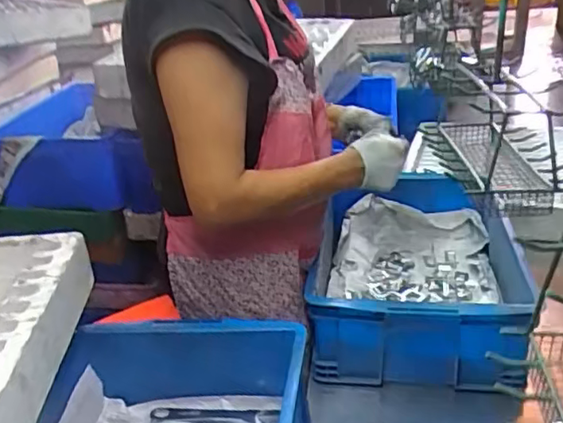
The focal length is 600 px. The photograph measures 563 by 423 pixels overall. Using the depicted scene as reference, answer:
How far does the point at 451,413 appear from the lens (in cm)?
89.7

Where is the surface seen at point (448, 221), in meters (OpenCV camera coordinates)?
(0.358, 0.021, 1.284)

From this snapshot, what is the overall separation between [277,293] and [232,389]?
159 mm

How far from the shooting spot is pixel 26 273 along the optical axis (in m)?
0.751

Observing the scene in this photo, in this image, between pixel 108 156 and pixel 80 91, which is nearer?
pixel 108 156

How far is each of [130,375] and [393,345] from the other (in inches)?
15.88

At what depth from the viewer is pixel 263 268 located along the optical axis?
92.5 cm

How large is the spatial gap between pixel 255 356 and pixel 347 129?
41.9 cm

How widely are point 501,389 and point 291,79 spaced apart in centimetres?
57.5

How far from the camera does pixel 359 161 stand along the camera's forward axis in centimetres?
88.9

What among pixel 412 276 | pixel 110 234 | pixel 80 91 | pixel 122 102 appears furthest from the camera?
pixel 80 91

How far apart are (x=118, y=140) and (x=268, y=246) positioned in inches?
27.63

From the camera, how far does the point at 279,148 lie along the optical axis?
0.889 meters

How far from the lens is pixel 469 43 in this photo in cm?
196.2

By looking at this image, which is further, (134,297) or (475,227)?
(134,297)

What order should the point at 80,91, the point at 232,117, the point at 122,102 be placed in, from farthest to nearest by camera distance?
the point at 80,91
the point at 122,102
the point at 232,117

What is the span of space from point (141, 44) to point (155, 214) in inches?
30.32

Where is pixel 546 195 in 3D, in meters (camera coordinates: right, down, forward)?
(0.399, -0.025, 0.903)

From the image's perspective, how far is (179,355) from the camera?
34.36 inches

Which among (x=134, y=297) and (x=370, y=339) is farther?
(x=134, y=297)

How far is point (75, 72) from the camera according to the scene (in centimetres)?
234.7

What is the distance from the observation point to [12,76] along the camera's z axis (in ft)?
5.785

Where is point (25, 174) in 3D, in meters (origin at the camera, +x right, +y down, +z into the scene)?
(-0.650, -0.094, 1.525)
